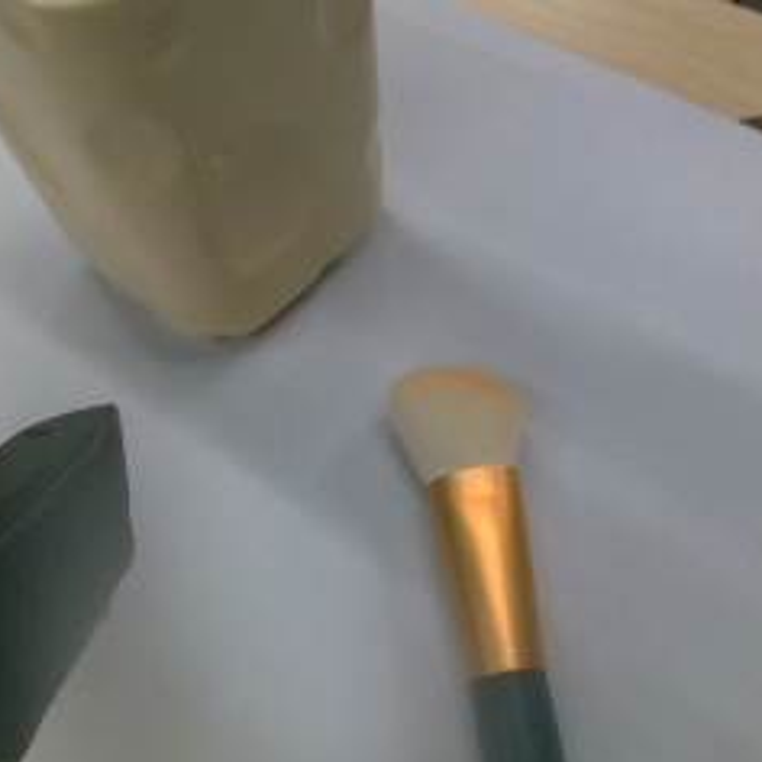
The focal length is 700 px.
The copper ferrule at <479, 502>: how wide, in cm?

Roughly 1.9 centimetres.

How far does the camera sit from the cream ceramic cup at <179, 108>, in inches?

Roughly 5.3 inches.

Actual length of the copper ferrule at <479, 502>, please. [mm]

Roughly 45 millimetres.

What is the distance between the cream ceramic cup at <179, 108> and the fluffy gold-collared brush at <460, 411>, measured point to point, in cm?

Roughly 9.1 centimetres.

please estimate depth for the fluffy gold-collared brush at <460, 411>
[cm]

Roughly 17.2 centimetres.

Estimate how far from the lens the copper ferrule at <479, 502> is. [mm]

Roughly 163 millimetres.

